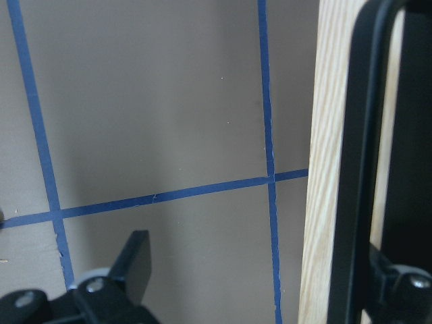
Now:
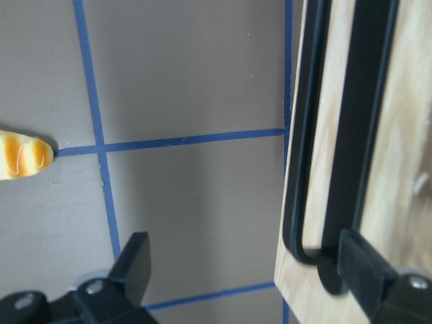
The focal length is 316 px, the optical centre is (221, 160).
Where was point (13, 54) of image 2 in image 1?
out of view
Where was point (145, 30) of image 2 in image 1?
[104, 78]
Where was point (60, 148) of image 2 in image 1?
[6, 218]
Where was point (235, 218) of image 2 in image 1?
[219, 281]
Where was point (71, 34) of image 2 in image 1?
[16, 87]
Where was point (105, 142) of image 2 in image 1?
[61, 207]
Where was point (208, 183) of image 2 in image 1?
[186, 245]
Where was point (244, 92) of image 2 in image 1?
[220, 140]
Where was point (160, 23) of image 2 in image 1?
[121, 71]
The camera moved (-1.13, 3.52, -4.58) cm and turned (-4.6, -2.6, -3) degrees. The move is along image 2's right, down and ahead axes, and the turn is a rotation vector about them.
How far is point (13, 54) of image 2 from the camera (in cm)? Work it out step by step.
Same point in image 1: out of view, so can't triangulate
Depth ≈ 33.6 cm
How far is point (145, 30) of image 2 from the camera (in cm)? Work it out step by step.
Same point in image 1: (104, 78)
Lens distortion: small
Without the rotation = (104, 78) rotated by (4.6, 2.6, 3) degrees = (122, 46)
Parallax in x = 122 - 145 = -23 px
Pixels from centre = 122 - 221 = -99 px
Depth = (focal length × move right - pixels from centre × move ahead) / parallax = (316 × (-1.13) - (-99) × (-4.58)) / (-23) = (-357.08 - 453.42) / (-23) = -810.5 / (-23) = 35.2 cm
